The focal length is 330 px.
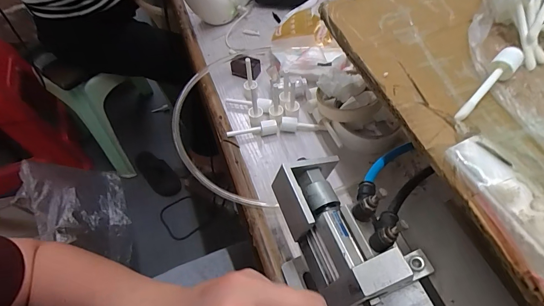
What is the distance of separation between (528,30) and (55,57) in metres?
1.027

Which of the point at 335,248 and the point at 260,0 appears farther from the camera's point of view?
the point at 260,0

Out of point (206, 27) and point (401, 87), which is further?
point (206, 27)

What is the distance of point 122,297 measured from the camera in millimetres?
242

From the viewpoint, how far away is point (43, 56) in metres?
0.896

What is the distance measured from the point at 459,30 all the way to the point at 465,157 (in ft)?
0.511

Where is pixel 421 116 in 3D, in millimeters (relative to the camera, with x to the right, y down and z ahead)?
(115, -28, 251)

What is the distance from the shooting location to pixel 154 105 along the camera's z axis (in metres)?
1.427

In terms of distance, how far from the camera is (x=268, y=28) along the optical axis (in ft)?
1.798

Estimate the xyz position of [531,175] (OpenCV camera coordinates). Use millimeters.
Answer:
(172, 15, 215)

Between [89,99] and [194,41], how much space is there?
0.601 meters

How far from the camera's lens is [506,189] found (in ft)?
0.652

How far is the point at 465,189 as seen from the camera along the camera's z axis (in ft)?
0.687

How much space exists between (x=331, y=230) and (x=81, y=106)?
976 mm

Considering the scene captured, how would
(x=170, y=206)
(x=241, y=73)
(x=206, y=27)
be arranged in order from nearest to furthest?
(x=241, y=73)
(x=206, y=27)
(x=170, y=206)

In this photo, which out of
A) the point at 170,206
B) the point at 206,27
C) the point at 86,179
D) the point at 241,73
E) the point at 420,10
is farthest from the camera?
the point at 170,206

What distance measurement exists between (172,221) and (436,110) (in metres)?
1.060

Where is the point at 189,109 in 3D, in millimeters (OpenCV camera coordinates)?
(-269, -143, 1068)

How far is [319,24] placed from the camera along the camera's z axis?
49.1cm

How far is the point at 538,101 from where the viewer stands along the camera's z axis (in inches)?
9.91

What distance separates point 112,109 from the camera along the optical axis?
158.2cm

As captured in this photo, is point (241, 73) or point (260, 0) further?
point (260, 0)

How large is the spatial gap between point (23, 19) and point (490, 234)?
4.523ft
